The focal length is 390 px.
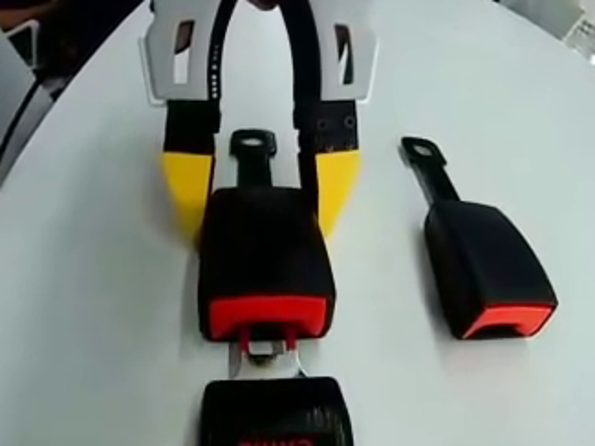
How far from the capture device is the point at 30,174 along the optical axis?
0.218 metres

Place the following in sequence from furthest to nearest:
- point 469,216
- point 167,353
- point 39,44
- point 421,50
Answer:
point 39,44, point 421,50, point 469,216, point 167,353

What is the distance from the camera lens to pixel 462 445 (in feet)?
0.421

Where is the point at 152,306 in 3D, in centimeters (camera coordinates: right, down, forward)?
(-6.3, 3.5, 15.8)

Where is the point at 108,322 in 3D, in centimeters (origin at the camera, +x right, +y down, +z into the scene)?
(-8.1, 4.1, 14.9)

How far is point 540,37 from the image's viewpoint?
80.4 cm

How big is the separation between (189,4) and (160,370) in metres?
0.146

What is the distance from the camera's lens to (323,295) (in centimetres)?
13.7

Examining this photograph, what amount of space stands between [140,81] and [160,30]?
8.42 inches

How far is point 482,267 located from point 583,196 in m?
0.215

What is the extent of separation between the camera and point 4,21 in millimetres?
1186

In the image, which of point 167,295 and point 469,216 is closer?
point 167,295

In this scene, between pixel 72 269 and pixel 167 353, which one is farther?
pixel 72 269

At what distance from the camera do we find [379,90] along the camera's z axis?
1.094 feet

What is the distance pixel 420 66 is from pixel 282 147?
0.246 m

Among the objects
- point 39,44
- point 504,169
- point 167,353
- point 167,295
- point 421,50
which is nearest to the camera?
point 167,353

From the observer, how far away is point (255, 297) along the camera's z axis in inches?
5.14

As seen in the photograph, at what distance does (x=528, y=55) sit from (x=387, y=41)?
337 millimetres

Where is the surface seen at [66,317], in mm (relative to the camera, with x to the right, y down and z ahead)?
(-102, 38, 147)

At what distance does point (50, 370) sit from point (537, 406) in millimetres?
220

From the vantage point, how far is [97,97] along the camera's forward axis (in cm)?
29.7

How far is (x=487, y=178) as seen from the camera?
0.262 m

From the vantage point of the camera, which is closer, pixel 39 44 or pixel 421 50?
pixel 421 50
